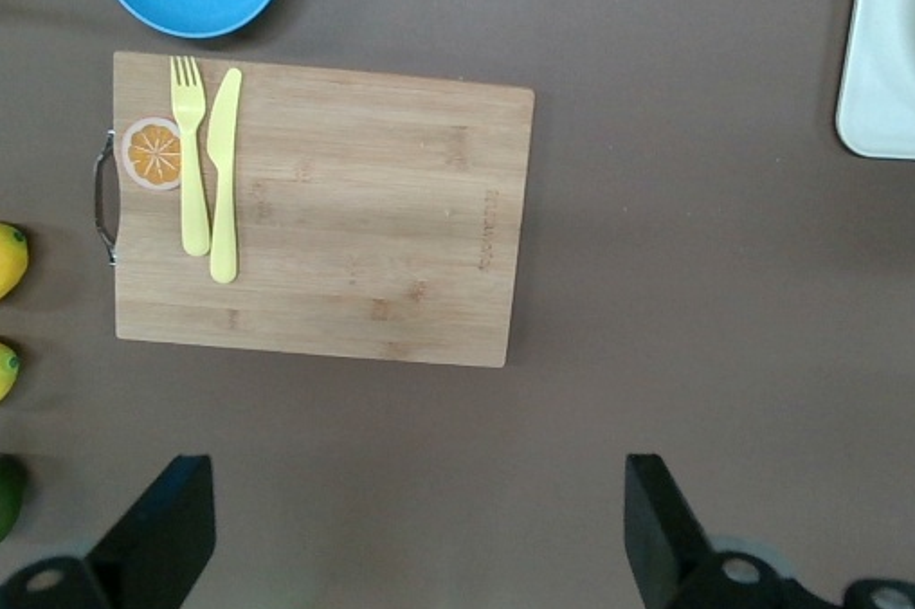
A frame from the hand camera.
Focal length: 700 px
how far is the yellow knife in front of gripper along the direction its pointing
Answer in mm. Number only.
393
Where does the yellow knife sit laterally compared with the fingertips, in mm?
left: 183
